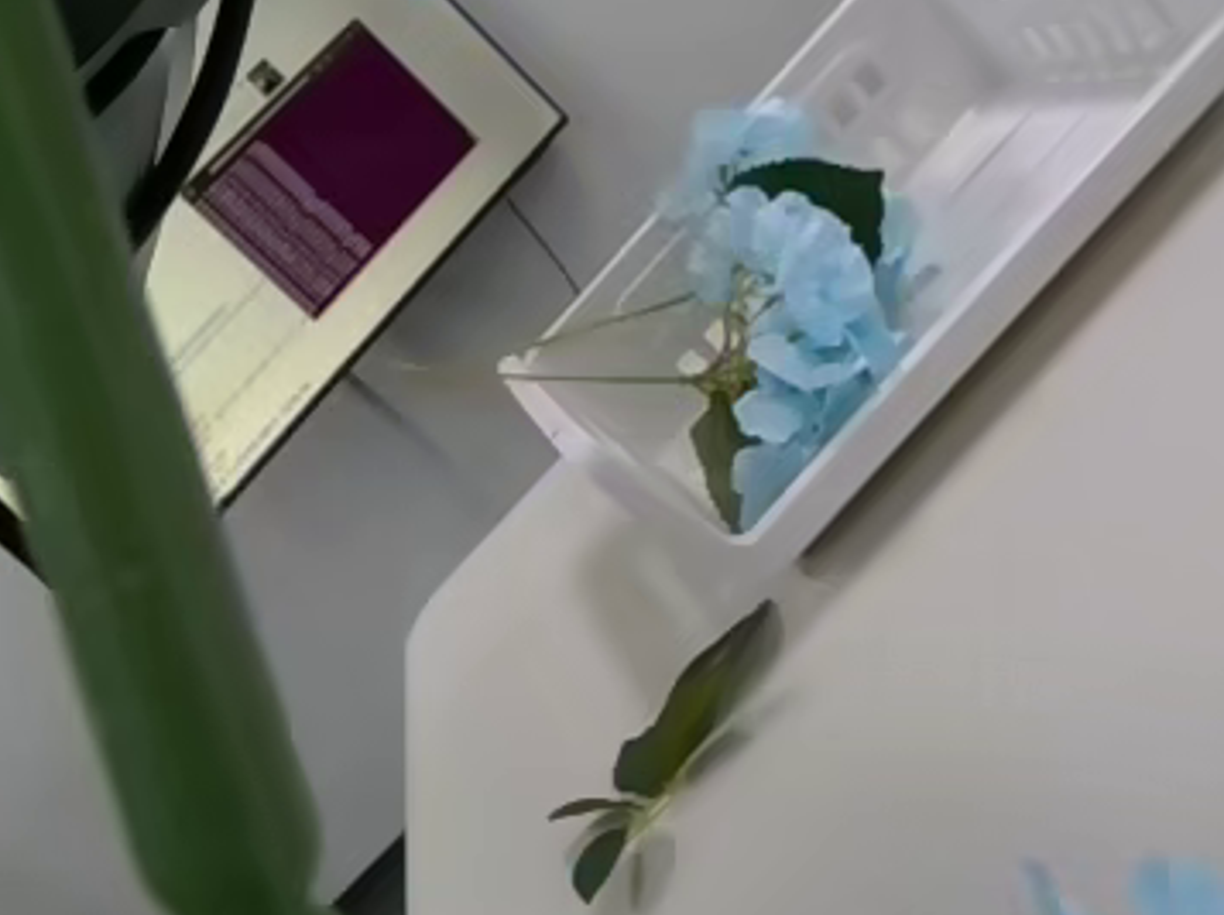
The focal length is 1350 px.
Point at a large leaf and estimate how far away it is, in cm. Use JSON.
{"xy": [704, 697], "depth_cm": 58.2}
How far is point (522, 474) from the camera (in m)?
2.444
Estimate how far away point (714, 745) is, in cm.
57.2
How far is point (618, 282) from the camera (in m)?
0.818
